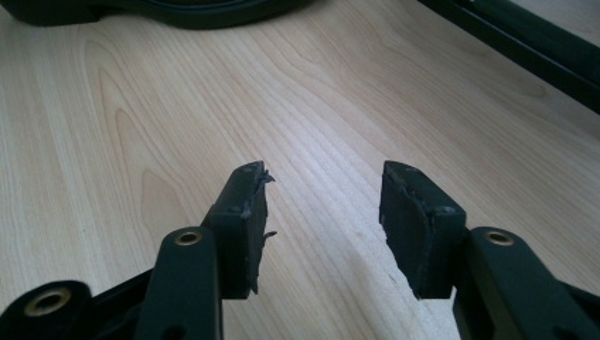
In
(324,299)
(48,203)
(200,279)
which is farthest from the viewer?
(48,203)

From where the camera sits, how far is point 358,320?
0.137m

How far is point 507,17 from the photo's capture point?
19.8 cm

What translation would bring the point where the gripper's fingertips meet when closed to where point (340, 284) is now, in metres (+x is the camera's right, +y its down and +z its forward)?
(0.011, 0.048, 0.033)

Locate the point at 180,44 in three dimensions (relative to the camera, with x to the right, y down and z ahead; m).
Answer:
(-0.092, -0.097, 0.237)

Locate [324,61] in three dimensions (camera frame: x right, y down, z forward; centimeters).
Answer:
(1.8, -7.5, 21.3)

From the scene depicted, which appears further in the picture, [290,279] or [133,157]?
[133,157]

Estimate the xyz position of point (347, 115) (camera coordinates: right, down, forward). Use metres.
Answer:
(0.030, -0.033, 0.190)

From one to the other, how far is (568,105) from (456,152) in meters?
0.073

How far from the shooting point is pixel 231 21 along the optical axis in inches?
9.31

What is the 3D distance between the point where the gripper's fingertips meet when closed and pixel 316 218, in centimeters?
5.3

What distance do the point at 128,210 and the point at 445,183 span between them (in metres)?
0.177

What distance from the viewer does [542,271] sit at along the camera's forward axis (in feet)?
0.193

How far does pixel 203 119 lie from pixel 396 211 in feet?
0.494

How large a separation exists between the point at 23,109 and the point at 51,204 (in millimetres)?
93

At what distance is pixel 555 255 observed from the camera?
14.1 cm

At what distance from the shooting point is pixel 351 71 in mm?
206

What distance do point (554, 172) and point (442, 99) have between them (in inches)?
2.72

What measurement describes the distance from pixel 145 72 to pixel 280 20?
4.33 inches

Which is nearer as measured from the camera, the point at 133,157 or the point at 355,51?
the point at 133,157

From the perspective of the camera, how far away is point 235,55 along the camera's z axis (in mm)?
225

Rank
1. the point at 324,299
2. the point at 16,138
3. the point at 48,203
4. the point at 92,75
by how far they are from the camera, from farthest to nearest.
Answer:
the point at 92,75 → the point at 16,138 → the point at 48,203 → the point at 324,299

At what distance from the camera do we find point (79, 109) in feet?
0.712

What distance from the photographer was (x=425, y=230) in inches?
2.87

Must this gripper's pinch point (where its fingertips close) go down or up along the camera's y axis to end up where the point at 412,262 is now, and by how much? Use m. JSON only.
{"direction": "down", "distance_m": 0.018}

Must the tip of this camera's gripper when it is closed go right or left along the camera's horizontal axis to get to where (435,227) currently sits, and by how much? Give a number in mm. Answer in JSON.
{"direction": "right", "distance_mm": 23}

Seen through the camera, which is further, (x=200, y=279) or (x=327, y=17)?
(x=327, y=17)
